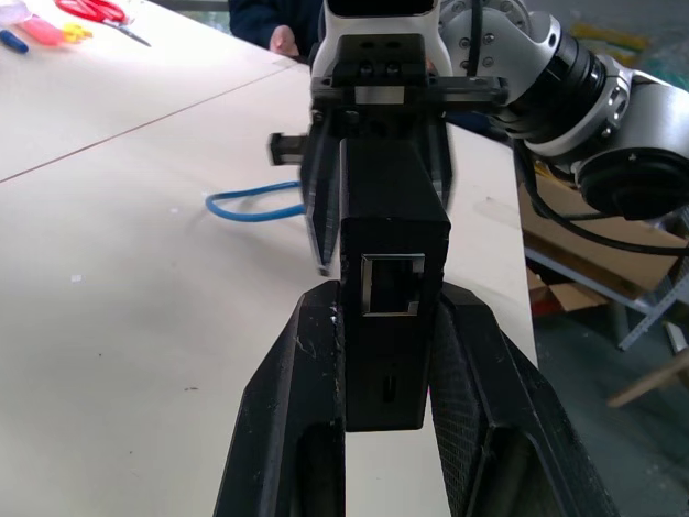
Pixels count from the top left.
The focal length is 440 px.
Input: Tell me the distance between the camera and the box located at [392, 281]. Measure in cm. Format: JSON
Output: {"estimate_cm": 8.3}
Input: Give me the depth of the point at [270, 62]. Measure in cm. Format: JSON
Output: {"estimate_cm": 65.1}
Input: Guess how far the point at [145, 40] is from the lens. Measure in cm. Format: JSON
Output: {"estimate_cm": 54.4}
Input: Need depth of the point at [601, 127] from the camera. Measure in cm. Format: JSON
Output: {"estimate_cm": 24.3}
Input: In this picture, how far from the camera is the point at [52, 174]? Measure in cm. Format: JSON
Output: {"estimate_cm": 28.8}
